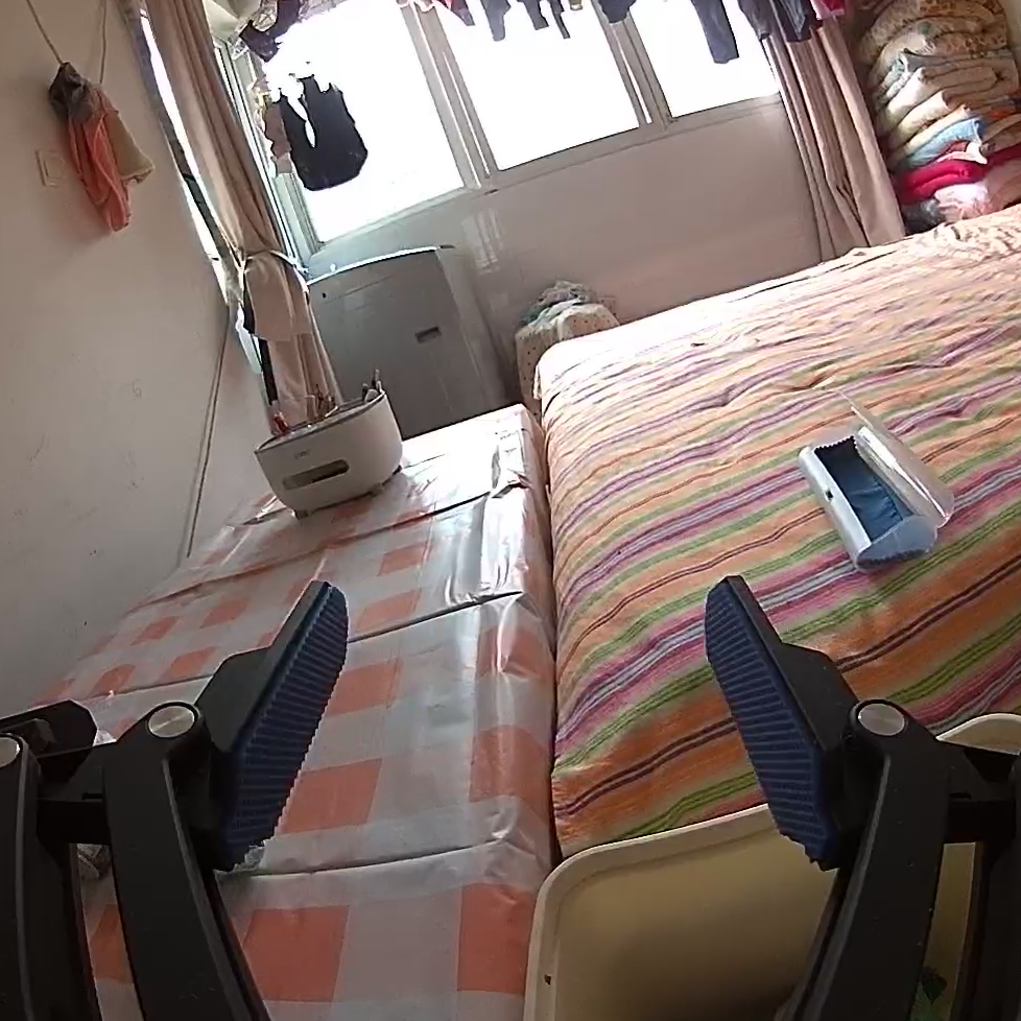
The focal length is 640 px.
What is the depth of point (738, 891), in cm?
20.0
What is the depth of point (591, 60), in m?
2.50
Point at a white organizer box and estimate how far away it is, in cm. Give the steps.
Location: (330, 464)
Endpoints: (319, 423), (356, 497)
Apparent span = √((356 - 319)² + (497 - 423)²) = 83 px
Real span ≈ 11.6 cm
Depth = focal length × real span / apparent span = 640 × 11.6 / 83 = 89.4 cm
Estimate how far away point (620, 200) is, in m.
2.64
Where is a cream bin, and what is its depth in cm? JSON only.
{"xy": [625, 886], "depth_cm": 21.0}
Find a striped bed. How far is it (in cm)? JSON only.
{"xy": [991, 427], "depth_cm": 40.7}
